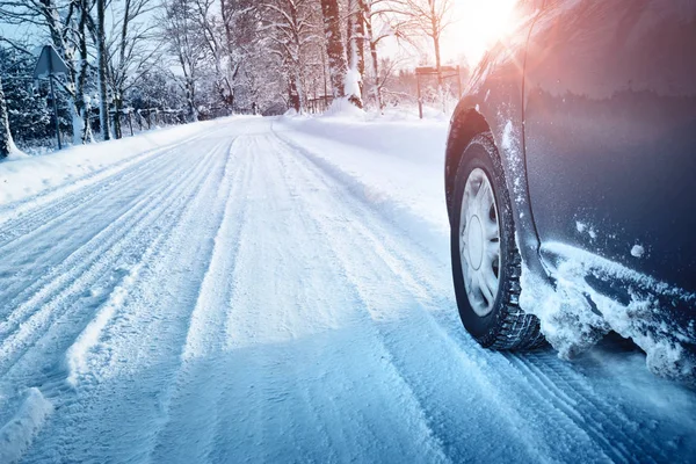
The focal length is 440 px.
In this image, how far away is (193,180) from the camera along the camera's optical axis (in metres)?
7.59

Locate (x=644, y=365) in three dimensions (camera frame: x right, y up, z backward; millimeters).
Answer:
(1188, -537, -1752)

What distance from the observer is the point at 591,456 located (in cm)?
136

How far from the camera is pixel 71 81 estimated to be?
18.7 meters

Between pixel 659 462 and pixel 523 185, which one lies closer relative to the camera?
pixel 659 462

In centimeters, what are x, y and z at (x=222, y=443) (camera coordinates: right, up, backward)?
(-45, -75, -155)

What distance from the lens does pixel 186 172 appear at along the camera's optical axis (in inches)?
342

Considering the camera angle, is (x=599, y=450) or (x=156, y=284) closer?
(x=599, y=450)

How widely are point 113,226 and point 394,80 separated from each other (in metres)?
35.1

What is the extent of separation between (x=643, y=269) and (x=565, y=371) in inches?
35.2

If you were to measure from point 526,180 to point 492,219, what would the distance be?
405 millimetres

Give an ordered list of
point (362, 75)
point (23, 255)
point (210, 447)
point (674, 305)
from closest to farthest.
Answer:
point (674, 305) → point (210, 447) → point (23, 255) → point (362, 75)

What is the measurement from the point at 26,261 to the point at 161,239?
1.12m

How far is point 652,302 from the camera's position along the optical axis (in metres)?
1.05

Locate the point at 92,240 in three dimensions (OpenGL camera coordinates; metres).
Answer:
(-2.51, -0.09, -4.28)

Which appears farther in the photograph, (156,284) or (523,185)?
(156,284)

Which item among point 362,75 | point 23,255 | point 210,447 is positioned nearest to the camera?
point 210,447

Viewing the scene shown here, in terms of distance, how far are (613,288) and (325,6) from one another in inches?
710

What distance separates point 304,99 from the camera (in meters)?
30.2

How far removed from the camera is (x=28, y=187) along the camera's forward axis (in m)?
7.70

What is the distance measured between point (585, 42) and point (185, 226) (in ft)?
13.4

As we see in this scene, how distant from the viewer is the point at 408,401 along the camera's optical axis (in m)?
1.70

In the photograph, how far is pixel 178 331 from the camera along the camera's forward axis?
94.0 inches
